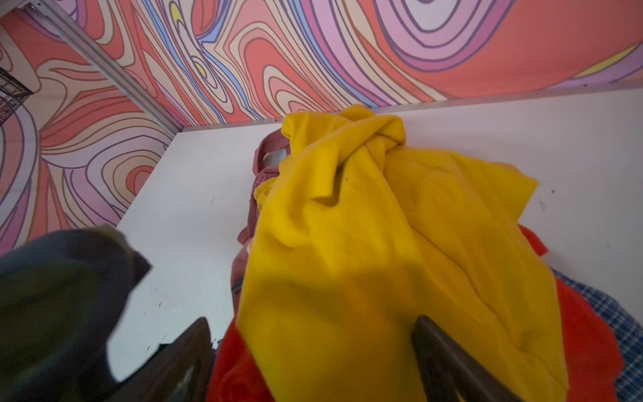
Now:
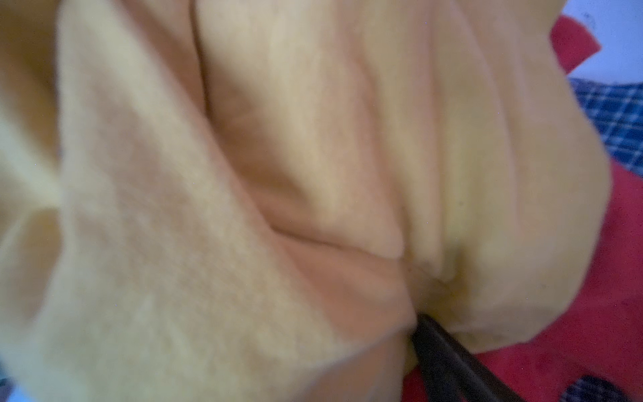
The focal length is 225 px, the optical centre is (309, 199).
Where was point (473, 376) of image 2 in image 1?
on the gripper
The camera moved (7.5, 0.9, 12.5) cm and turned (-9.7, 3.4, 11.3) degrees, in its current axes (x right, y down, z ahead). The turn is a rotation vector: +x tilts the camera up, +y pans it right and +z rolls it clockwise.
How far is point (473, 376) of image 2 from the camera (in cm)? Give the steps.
Match in image 1: it moves with the camera, so can't triangulate
Estimated depth ≈ 6.2 cm
